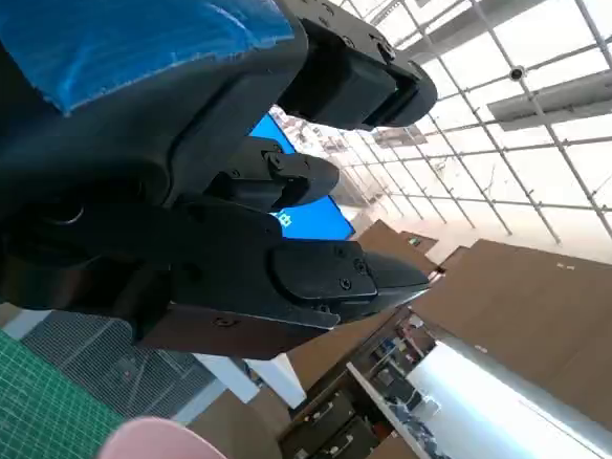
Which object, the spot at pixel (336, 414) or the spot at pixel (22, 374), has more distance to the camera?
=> spot at pixel (336, 414)
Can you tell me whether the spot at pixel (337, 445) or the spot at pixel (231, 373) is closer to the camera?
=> spot at pixel (231, 373)
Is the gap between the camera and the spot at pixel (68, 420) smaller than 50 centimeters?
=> Yes.
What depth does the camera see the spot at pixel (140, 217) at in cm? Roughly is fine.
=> 7
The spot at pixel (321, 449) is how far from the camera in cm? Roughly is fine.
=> 231
